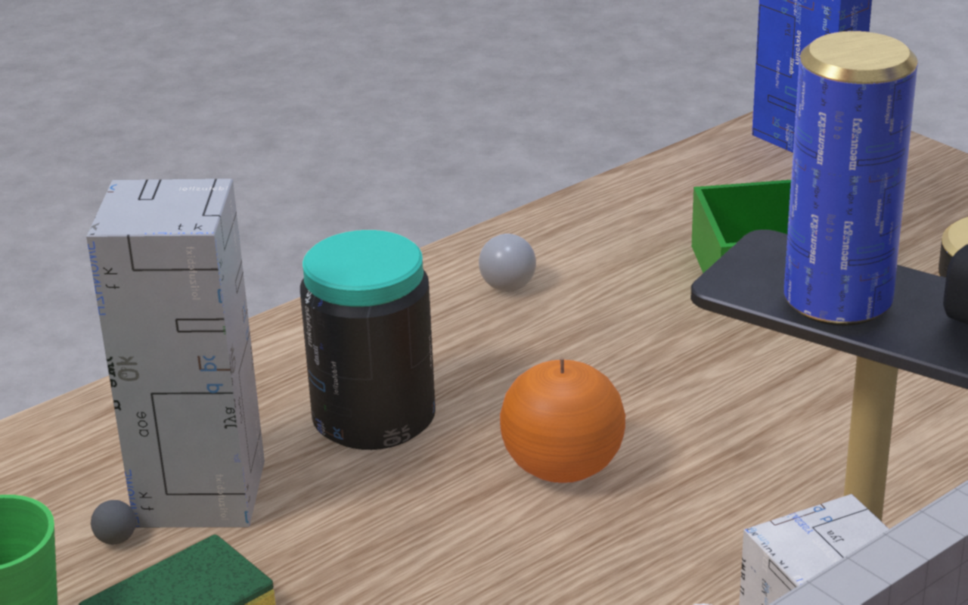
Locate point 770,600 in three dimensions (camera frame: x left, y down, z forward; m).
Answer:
(-0.132, 0.137, 0.822)

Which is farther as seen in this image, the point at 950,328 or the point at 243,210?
the point at 243,210

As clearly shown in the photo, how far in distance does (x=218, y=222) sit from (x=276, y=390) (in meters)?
0.245

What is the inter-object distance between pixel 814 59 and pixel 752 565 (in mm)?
235

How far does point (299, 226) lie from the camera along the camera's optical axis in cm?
295.5

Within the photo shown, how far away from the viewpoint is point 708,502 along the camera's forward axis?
110.2 cm

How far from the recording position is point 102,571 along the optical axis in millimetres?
1061

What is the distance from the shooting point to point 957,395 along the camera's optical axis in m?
1.195

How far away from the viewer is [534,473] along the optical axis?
3.624 ft

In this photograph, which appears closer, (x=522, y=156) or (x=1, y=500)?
(x=1, y=500)

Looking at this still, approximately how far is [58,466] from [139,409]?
0.133 metres

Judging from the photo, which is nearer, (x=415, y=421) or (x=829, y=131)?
(x=829, y=131)

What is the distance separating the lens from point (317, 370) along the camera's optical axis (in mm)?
1138

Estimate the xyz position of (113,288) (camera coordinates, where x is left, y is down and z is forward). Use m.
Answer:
(0.209, -0.008, 1.008)

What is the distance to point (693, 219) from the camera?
4.467ft

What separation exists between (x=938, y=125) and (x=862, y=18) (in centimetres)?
185.2

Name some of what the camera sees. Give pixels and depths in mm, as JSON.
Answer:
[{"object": "jar", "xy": [367, 339], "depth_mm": 1109}]

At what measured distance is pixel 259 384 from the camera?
1.230 meters
